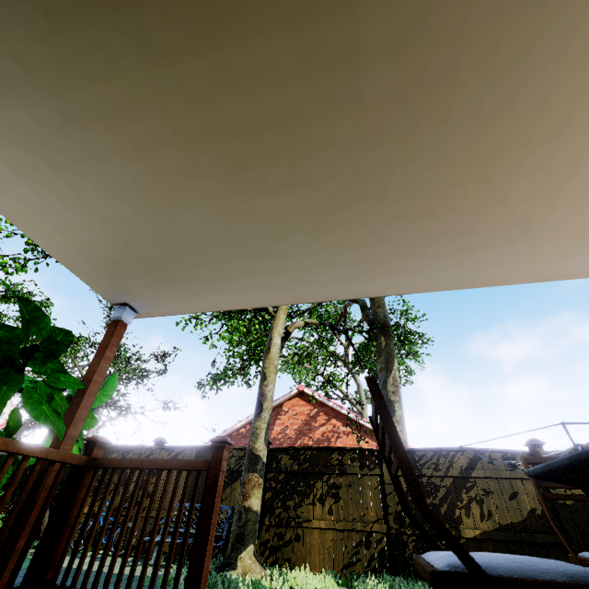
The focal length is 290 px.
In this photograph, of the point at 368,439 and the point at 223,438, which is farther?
the point at 368,439

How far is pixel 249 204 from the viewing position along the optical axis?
2.29 metres

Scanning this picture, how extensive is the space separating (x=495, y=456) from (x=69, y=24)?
8.92 metres

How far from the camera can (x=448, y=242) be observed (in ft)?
8.18

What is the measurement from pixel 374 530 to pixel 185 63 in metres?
7.99

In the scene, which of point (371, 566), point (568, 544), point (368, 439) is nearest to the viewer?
point (568, 544)

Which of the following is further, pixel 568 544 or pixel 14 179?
pixel 14 179

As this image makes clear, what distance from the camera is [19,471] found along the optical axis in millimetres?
1933

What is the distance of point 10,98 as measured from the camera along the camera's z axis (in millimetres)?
1764

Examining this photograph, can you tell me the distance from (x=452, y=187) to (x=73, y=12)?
2.38 meters

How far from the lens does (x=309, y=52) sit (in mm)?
1522

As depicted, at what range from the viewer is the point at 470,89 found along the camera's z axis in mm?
1617

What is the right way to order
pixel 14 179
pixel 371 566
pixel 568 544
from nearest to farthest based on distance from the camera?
pixel 568 544 < pixel 14 179 < pixel 371 566

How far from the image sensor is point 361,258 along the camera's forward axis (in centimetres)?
269

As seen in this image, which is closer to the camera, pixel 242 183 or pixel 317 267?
pixel 242 183

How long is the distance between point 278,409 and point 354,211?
16.1 metres

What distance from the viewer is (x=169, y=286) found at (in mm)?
3172

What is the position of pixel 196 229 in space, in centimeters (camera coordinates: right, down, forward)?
(-84, -55, 251)

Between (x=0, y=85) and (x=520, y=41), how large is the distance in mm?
2829

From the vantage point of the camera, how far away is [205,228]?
2.50 meters

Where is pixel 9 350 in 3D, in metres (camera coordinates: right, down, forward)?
(-2.14, 0.42, 2.21)

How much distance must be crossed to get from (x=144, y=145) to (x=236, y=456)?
25.3ft

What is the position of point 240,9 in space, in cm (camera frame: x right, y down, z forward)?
(-26, -136, 140)
